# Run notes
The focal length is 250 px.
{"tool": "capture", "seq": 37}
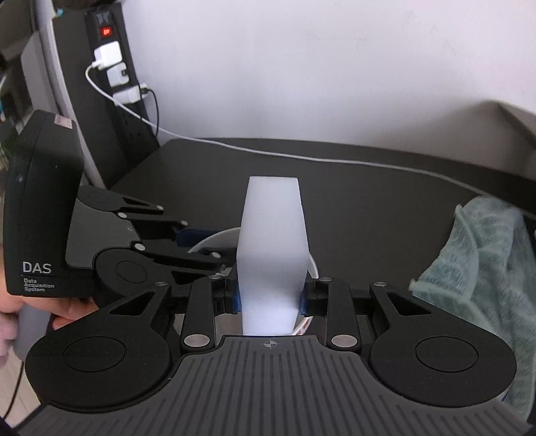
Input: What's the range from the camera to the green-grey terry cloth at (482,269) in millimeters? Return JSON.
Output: {"answer_mm": 173}
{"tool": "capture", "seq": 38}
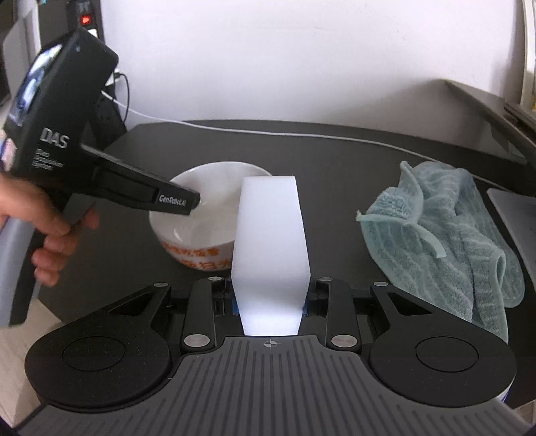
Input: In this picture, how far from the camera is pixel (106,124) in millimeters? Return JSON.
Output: {"answer_mm": 497}
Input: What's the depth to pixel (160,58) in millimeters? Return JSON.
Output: {"answer_mm": 404}
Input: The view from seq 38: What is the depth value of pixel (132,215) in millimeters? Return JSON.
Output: {"answer_mm": 286}
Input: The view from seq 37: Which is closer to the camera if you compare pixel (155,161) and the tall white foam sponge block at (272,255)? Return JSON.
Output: {"answer": "tall white foam sponge block at (272,255)"}
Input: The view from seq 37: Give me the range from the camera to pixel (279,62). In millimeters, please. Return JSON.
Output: {"answer_mm": 398}
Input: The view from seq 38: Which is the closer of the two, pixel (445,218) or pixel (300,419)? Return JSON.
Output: {"answer": "pixel (300,419)"}
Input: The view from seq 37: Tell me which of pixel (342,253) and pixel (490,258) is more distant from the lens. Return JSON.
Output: {"answer": "pixel (342,253)"}
